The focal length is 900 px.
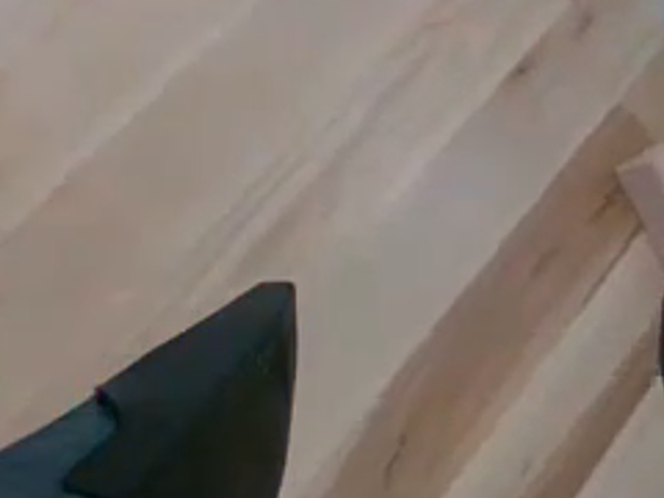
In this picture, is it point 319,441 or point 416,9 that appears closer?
point 319,441

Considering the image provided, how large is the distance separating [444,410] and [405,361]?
0.024 meters

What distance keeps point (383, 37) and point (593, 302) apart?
0.458 feet

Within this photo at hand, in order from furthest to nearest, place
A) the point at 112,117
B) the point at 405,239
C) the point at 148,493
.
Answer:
1. the point at 405,239
2. the point at 112,117
3. the point at 148,493

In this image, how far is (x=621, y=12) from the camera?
385mm

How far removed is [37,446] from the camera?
0.069 m

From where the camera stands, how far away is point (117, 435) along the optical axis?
0.230 feet

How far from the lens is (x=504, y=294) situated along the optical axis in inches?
14.07

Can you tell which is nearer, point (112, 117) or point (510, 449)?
point (112, 117)

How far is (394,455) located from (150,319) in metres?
0.102

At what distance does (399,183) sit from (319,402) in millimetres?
88

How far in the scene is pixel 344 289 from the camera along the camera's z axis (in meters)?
0.342

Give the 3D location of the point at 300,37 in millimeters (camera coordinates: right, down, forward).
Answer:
(-12, -83, 348)

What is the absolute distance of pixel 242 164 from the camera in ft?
1.107

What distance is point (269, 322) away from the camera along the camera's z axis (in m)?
0.094

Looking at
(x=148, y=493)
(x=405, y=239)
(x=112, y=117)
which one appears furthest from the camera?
(x=405, y=239)

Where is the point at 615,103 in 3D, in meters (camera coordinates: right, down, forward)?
(0.124, -0.064, 0.379)

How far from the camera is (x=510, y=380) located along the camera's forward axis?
354 mm

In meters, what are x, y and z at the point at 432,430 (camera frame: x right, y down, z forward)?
(0.039, 0.068, 0.345)

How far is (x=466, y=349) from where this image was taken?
351 mm

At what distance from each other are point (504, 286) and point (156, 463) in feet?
0.996

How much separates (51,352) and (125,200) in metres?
0.057

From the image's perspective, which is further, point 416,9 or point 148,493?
point 416,9
